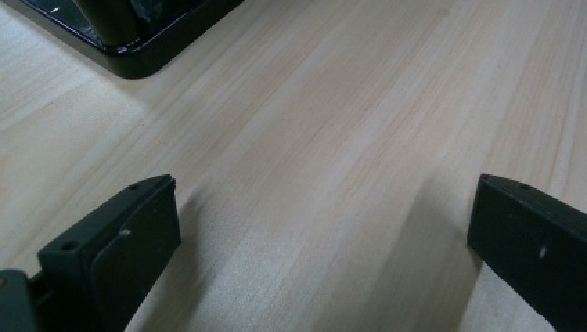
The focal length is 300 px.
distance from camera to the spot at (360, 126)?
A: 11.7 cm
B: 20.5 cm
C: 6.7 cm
A
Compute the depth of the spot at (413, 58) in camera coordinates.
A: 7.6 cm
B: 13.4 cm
B
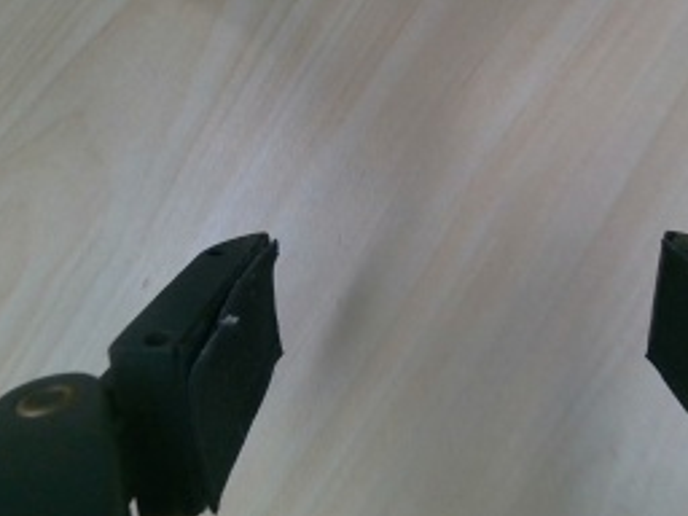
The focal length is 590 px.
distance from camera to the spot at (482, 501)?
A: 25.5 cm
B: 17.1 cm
B
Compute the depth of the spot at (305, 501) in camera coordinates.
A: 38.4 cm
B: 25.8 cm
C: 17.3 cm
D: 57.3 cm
C
